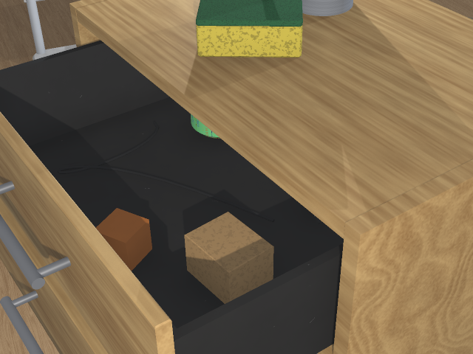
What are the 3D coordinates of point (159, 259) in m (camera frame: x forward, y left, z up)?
(0.678, 0.071, -0.077)

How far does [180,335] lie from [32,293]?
32.4cm

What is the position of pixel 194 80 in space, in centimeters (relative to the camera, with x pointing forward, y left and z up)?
(66.8, 3.9, 8.9)

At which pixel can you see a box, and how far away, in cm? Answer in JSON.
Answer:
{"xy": [228, 257], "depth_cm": 61.4}

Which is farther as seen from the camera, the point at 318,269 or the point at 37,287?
the point at 37,287

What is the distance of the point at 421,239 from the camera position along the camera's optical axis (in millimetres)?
545

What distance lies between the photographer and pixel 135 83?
2.867 ft

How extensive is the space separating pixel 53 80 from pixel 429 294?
1.518 feet

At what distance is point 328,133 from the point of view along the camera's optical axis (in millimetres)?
594

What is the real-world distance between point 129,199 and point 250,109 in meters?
0.19

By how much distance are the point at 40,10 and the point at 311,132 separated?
334.7cm

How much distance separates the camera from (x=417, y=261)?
21.97 inches

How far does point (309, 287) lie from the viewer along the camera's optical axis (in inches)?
21.12

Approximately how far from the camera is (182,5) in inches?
31.52

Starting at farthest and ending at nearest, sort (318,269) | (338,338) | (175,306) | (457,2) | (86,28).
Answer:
(457,2) → (86,28) → (175,306) → (338,338) → (318,269)

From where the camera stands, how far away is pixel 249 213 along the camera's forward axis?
2.392 feet

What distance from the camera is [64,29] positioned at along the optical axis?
11.454ft

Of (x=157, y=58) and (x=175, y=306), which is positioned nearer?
(x=175, y=306)
